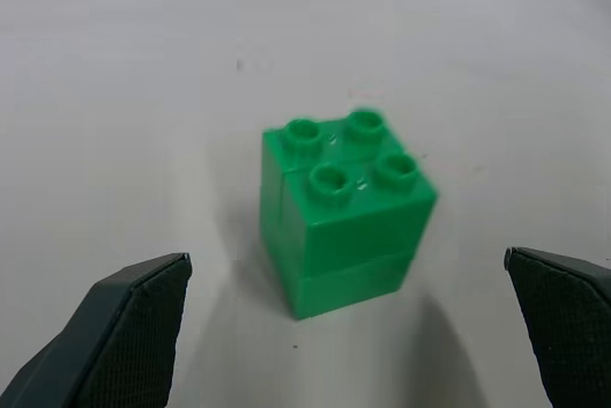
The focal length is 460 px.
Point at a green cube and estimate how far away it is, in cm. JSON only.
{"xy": [348, 201], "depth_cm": 9.9}
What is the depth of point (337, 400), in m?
0.109
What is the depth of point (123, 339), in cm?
6.6
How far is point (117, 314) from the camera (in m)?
0.067
